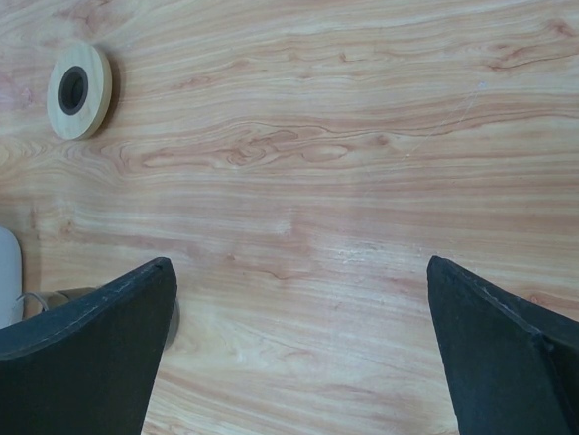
**what depth is the point at [212, 141] at
(1) 116.5cm
(2) 43.7cm
(3) 71.4cm
(4) 190.2cm**
(2) 43.7cm

**Are the camera and the point at [121, 431] separated by more than 14cm?
(1) Yes
(2) No**
(2) No

**Distance of the point at [382, 318] from the lens?
(1) 17.7cm
(2) 119.4cm
(3) 33.4cm
(4) 63.2cm**
(3) 33.4cm

**From where this photo was taken, how far away is the point at [337, 429]?
(1) 84.4cm
(2) 35.0cm
(3) 54.3cm**
(2) 35.0cm

**i need the depth for the point at [402, 12]
(1) 33.7cm
(2) 17.8cm
(3) 9.4cm
(4) 5.0cm**
(1) 33.7cm

**What distance is the point at [401, 1] from the camera at?
(1) 158.8cm
(2) 344.6cm
(3) 73.2cm
(4) 33.7cm**
(4) 33.7cm

**What is the distance between the camera and the point at [285, 340]?
(1) 73.2cm
(2) 38.1cm**
(2) 38.1cm

**Please determine how far apart the point at [401, 1] and the point at [337, 429] are.
(1) 14.2cm
(2) 35.2cm
(3) 22.3cm**
(2) 35.2cm

